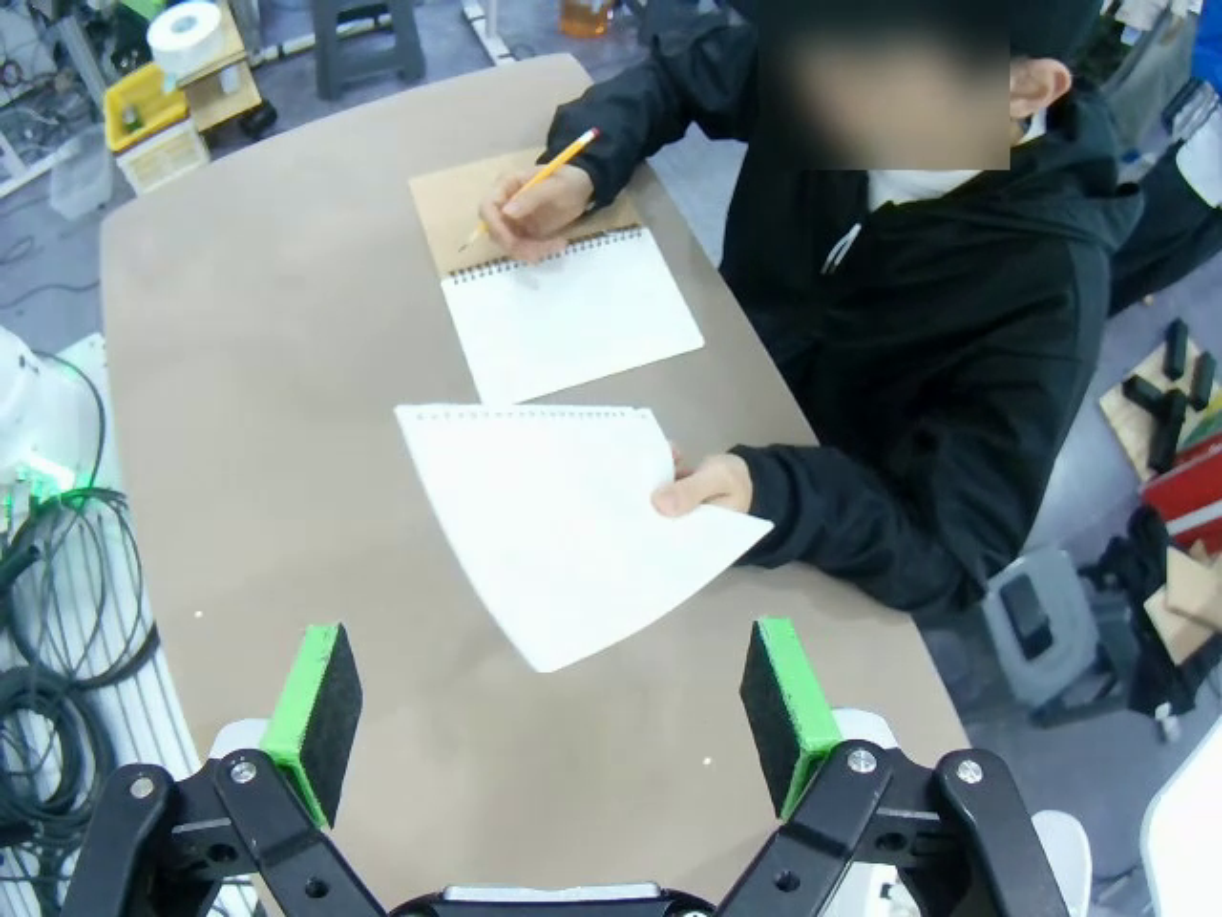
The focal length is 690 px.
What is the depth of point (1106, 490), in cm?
168.1
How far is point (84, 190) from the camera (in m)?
1.538
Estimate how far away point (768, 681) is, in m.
0.121
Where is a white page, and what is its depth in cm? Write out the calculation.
Position in the image: (592, 314)
Edge pixels: (462, 345), (672, 282)
Apparent size = sqrt((672 - 462)**2 + (345 - 282)**2) = 219 px
Physical size ~ 20.5 cm
Depth = focal length * physical size / apparent size = 690 * 20.5 / 219 = 64.6 cm
